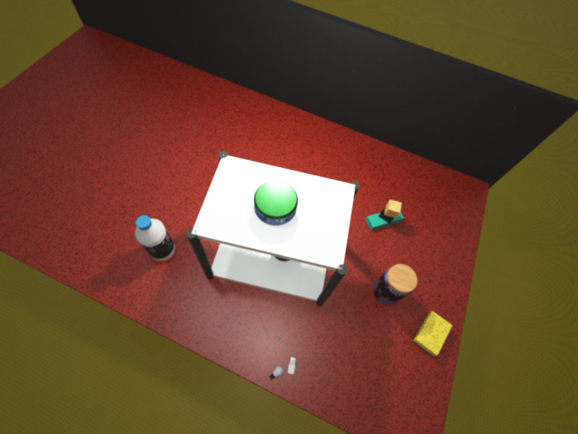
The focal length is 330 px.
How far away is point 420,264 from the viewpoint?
0.896m

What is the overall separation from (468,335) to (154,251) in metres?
1.570

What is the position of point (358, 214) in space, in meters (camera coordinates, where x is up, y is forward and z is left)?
(0.007, 0.954, -0.202)

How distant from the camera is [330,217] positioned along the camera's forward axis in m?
0.646

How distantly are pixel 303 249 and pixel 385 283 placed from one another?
26.8 cm

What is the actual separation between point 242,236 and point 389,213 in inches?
17.48

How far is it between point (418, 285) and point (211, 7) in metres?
0.975

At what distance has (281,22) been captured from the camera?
901 mm

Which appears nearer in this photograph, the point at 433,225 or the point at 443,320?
the point at 443,320

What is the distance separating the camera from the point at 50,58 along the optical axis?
114.9 centimetres

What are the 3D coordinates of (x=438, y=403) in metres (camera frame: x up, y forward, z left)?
(-0.421, 0.741, -0.338)

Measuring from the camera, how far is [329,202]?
662 millimetres

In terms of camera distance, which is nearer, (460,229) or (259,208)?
(259,208)

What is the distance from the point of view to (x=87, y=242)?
851 millimetres

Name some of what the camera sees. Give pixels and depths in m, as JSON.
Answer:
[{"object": "jar", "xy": [395, 284], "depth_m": 0.742}, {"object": "block", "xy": [392, 208], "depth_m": 0.861}, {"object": "sponge", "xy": [432, 333], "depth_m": 0.786}, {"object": "bottle", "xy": [154, 238], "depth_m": 0.744}]

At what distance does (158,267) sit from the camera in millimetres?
835

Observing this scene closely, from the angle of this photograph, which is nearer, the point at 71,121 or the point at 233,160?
the point at 233,160

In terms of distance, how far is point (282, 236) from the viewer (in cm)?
61.9
